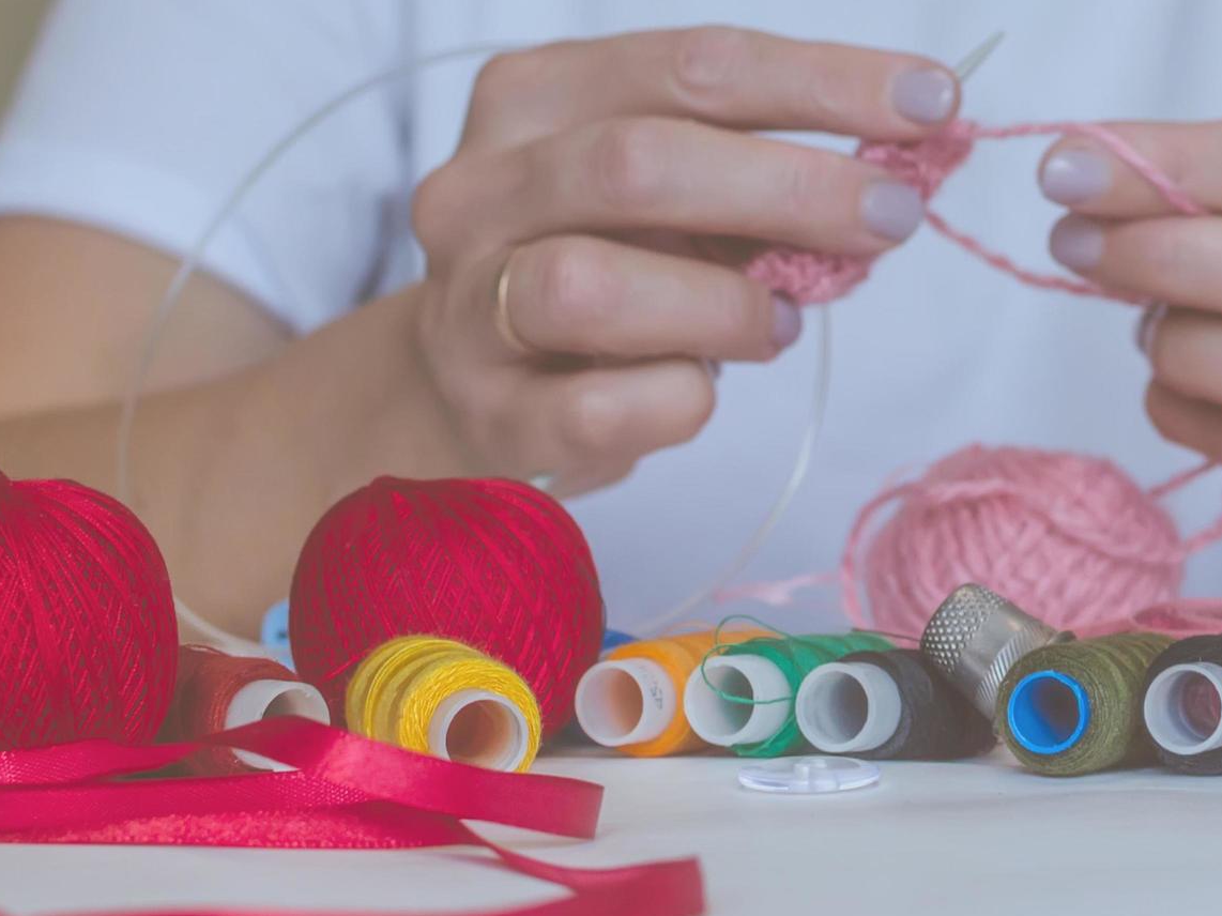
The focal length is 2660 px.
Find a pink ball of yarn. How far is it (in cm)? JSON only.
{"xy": [1019, 538], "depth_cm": 68.5}
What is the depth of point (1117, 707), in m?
0.492
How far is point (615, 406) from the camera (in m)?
0.729
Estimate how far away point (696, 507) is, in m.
1.019
